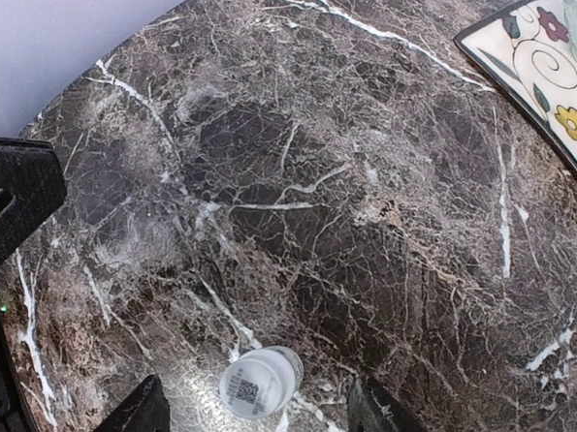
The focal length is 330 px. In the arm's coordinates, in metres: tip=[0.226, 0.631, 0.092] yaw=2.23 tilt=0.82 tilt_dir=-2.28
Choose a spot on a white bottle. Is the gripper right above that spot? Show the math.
White bottle: at (259, 383)
Where the gripper would land: (273, 383)
Gap right in the picture ≈ -0.005 m
Gap up in the picture ≈ 0.000 m
Picture right, in the arm's axes = (cos(yaw), sin(yaw)) = (cos(2.23), sin(2.23)) = (-0.612, 0.790)
Picture up, in the arm's axes = (-sin(yaw), cos(yaw)) = (-0.790, -0.612)
Move = gap right × picture right + gap up × picture up = -0.005 × (-0.612, 0.790) + 0.000 × (-0.790, -0.612) = (0.003, -0.004) m
New position = tip + move = (0.226, 0.631) + (0.003, -0.004) = (0.229, 0.627) m
Length of the move = √(0.003² + (-0.004)²) = 0.005 m
Lined up (within 0.02 m)? 0.005 < 0.02, so yes
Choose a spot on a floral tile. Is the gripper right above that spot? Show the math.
Floral tile: at (520, 45)
Where the gripper would land: (273, 383)
Gap right in the picture ≈ 0.196 m
Gap up in the picture ≈ 0.206 m
Picture right, in the arm's axes = (cos(yaw), sin(yaw)) = (cos(2.23), sin(2.23)) = (-0.612, 0.790)
Picture up, in the arm's axes = (-sin(yaw), cos(yaw)) = (-0.790, -0.612)
Move = gap right × picture right + gap up × picture up = 0.196 × (-0.612, 0.790) + 0.206 × (-0.790, -0.612) = (-0.283, 0.029) m
New position = tip + move = (0.226, 0.631) + (-0.283, 0.029) = (-0.057, 0.660) m
Length of the move = √((-0.283)² + 0.029²) = 0.284 m
Lined up (within 0.02 m)? 0.284 ≥ 0.02, so no
